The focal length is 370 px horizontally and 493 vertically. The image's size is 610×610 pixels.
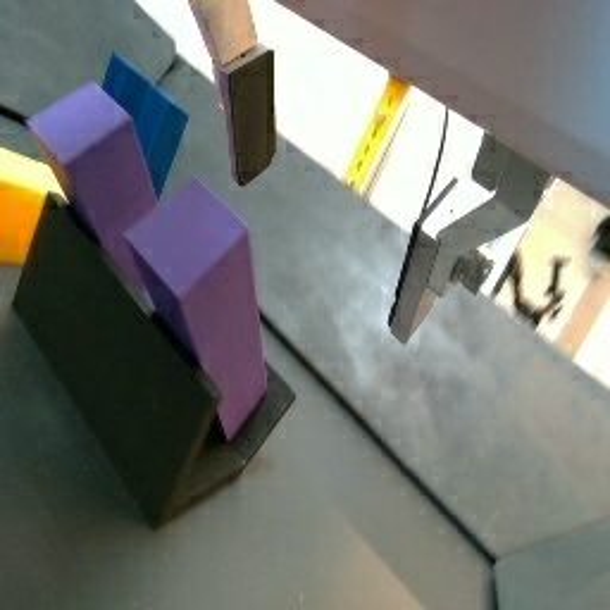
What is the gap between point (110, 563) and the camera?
0.405 feet

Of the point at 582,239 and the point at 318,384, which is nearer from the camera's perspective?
the point at 318,384

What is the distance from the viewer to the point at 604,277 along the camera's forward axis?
3458 mm

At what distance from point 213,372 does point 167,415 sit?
2.1cm

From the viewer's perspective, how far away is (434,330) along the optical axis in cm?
39.6

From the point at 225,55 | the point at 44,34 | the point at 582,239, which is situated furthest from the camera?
the point at 582,239

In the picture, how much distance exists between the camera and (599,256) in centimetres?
356.6

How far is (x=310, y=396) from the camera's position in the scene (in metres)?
0.330

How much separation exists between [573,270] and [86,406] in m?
4.367

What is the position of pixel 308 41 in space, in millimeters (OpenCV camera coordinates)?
(57, -1054, 1958)

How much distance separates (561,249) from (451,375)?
4109 mm

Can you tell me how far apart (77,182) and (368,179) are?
1.476 ft

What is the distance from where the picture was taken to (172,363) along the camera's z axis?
0.460ft

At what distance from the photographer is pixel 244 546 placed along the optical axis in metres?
0.163

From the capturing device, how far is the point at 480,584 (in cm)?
26.3

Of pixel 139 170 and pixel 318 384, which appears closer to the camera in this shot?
pixel 139 170

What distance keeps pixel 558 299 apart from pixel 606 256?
3600 millimetres

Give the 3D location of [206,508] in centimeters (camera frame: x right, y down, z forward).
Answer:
(-4.1, 6.7, 16.5)

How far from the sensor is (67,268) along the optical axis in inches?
6.60

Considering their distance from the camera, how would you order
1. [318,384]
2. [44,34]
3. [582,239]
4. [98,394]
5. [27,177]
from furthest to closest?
[582,239]
[44,34]
[318,384]
[27,177]
[98,394]

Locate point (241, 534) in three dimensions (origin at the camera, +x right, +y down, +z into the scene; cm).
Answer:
(-2.5, 7.6, 16.6)

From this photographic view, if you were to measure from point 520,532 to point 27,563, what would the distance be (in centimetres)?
34.1

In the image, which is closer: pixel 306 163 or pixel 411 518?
pixel 411 518
